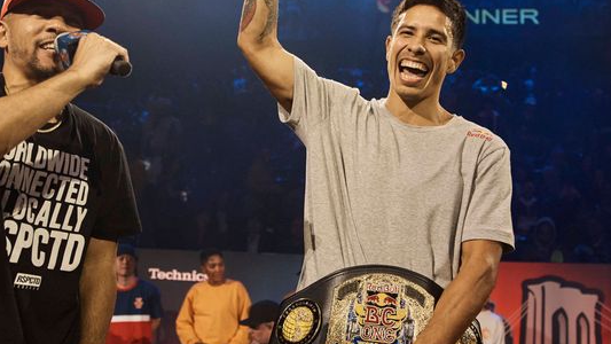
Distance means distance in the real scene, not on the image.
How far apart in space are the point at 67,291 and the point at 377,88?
442 inches

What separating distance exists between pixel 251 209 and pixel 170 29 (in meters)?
6.93

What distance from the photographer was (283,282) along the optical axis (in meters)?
7.69

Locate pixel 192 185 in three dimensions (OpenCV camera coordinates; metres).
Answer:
(-1.66, 0.19, 10.64)

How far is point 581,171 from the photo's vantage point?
33.0 feet

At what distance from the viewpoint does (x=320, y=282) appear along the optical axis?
5.73 ft

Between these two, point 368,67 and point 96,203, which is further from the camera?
point 368,67

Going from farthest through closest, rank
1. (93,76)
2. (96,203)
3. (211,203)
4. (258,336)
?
(211,203), (258,336), (96,203), (93,76)

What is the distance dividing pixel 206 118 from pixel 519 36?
6.67m

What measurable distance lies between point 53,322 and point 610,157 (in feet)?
31.4

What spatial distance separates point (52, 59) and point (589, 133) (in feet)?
33.4

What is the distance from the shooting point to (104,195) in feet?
7.15

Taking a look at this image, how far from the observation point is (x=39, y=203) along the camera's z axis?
1985 millimetres

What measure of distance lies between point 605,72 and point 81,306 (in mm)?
13540

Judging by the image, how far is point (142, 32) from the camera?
49.2ft

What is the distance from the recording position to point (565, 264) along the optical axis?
7148 mm

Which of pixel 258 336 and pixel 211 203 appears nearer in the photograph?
pixel 258 336

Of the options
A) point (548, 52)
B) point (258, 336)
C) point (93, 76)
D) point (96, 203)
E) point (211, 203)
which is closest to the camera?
point (93, 76)

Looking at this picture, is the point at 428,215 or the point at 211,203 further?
the point at 211,203

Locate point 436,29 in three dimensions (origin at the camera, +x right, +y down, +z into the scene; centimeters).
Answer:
(36, -40, 205)

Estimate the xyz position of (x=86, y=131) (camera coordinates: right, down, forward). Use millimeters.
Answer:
(-665, -123, 2200)

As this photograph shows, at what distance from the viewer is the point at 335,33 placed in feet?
50.9

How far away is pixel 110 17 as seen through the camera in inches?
546
